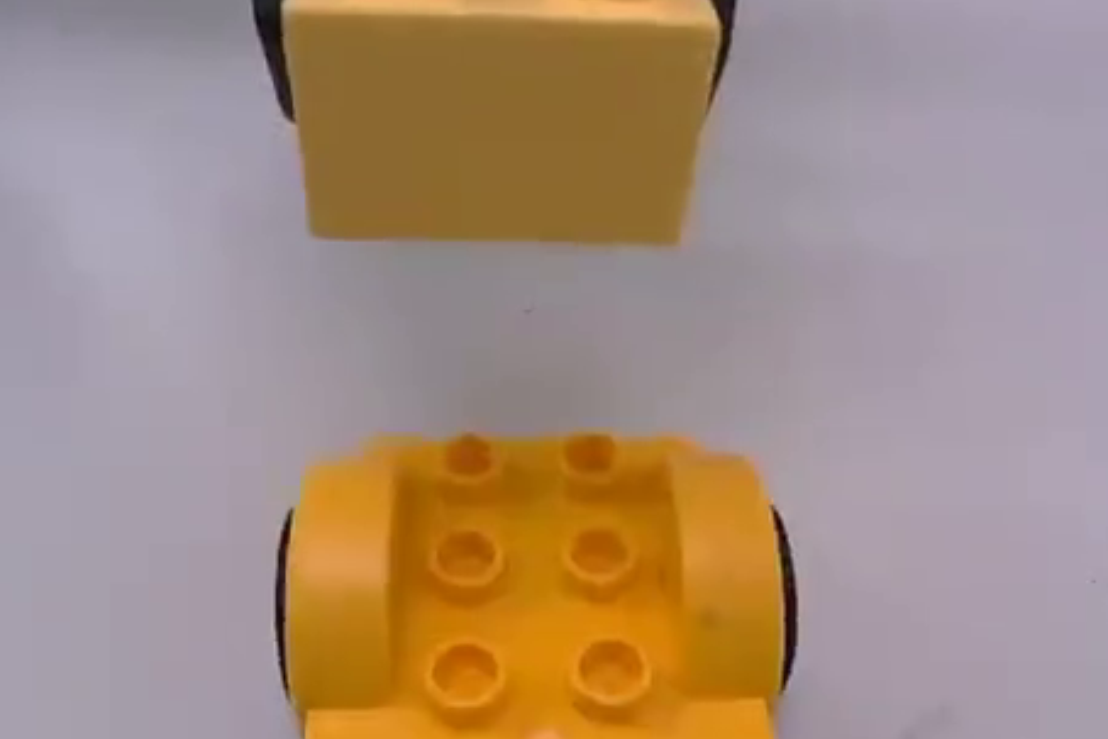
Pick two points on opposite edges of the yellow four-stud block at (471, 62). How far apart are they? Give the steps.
Physical size ≈ 3.2 cm
Opposite edges: (286, 62), (716, 62)
Size in the image = 716 - 286 = 430 px
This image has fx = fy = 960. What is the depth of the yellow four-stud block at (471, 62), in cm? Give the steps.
Depth = focal length · physical size / size in the image = 960 · 3.2 / 430 = 7.1 cm
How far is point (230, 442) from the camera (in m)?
0.163
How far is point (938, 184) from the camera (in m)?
0.222
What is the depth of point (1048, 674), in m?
0.134
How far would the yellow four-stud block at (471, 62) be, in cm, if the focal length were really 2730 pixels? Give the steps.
Depth = focal length · physical size / size in the image = 2730 · 3.2 / 430 = 20.3 cm
